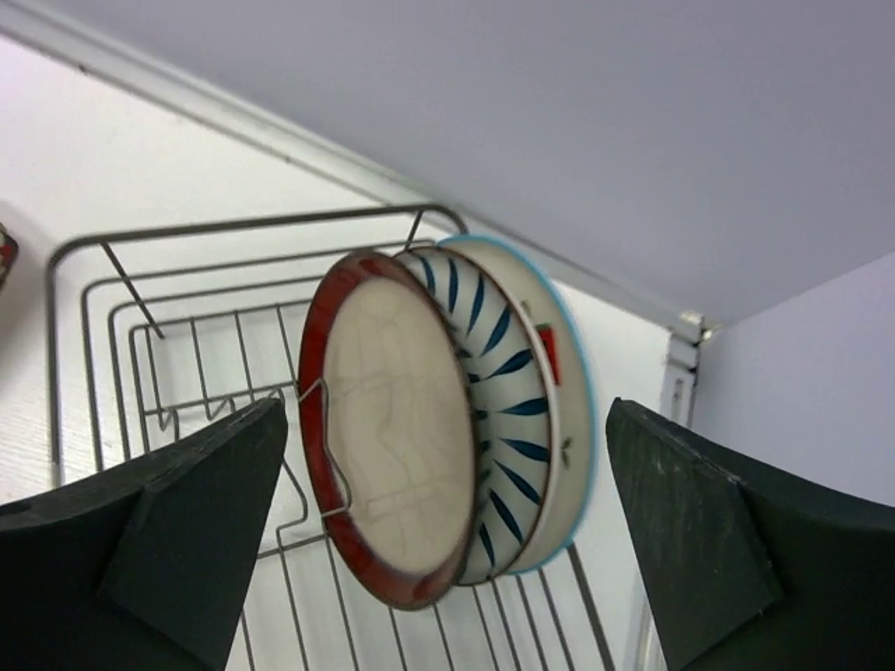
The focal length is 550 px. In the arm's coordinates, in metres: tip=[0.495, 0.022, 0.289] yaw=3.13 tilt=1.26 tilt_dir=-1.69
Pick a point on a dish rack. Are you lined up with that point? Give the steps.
Dish rack: pixel (185, 313)
Going straight down, the gripper lands at: (339, 495)
Gap right in the image ~ -0.119 m
Gap up in the image ~ 0.132 m
Image right, in the arm's axes = (cos(yaw), sin(yaw)) = (cos(3.13), sin(3.13)) = (-1.000, 0.012)
Image up, in the arm's axes = (-sin(yaw), cos(yaw)) = (-0.012, -1.000)
Move = gap right * image right + gap up * image up = -0.119 * (-1.000, 0.012) + 0.132 * (-0.012, -1.000) = (0.117, -0.133) m
Goal = tip + move = (0.495, 0.022) + (0.117, -0.133) = (0.612, -0.111) m
Length of the move = sqrt(0.117**2 + (-0.133)**2) = 0.177 m
Lined up (within 0.02 m)? 0.177 >= 0.02, so no
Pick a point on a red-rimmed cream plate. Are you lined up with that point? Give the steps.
Red-rimmed cream plate: pixel (389, 415)
Going straight down, the gripper lands at: (339, 495)
Gap right in the image ~ 0.018 m
Gap up in the image ~ 0.038 m
Image right, in the arm's axes = (cos(yaw), sin(yaw)) = (cos(3.13), sin(3.13)) = (-1.000, 0.012)
Image up, in the arm's axes = (-sin(yaw), cos(yaw)) = (-0.012, -1.000)
Move = gap right * image right + gap up * image up = 0.018 * (-1.000, 0.012) + 0.038 * (-0.012, -1.000) = (-0.018, -0.038) m
Goal = tip + move = (0.495, 0.022) + (-0.018, -0.038) = (0.477, -0.016) m
Length of the move = sqrt((-0.018)**2 + (-0.038)**2) = 0.042 m
Lined up (within 0.02 m)? 0.042 >= 0.02, so no
